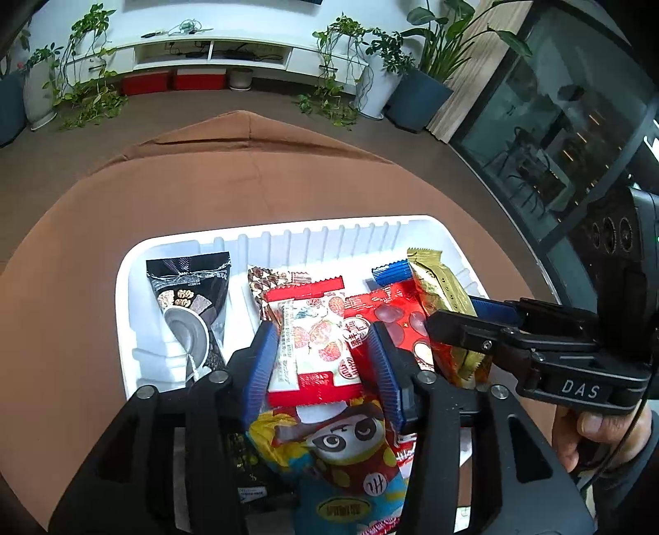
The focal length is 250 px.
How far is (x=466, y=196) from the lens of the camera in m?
1.649

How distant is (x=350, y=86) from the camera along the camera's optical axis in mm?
1596

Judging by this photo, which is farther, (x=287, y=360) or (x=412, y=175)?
(x=412, y=175)

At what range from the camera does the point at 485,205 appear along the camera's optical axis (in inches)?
68.70

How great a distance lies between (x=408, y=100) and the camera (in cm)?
167.0

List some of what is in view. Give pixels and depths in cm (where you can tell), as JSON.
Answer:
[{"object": "cartoon-faced packet", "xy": [350, 449], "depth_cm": 8.6}, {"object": "brown patterned wrapper", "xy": [264, 283], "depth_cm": 14.4}, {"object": "red packet", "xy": [391, 317], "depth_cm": 13.3}, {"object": "black cone-shaped packet", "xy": [190, 305]}]

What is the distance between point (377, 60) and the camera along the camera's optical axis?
1.382 metres

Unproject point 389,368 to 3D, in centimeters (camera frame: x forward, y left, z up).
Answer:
(8.2, -2.4, -3.6)

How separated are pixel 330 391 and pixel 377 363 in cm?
2.5

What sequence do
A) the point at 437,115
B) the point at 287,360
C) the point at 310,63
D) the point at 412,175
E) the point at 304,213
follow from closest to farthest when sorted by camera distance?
the point at 287,360
the point at 304,213
the point at 412,175
the point at 310,63
the point at 437,115

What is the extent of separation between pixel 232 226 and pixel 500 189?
2686mm

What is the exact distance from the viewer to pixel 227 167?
20.4 centimetres

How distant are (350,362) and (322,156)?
0.731 feet

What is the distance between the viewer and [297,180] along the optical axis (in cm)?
22.3

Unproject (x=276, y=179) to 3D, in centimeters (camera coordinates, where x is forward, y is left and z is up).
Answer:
(21.5, 4.1, 7.7)

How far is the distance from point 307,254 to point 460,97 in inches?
103.51

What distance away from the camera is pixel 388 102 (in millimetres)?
1833

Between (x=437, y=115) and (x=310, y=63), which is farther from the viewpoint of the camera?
(x=437, y=115)
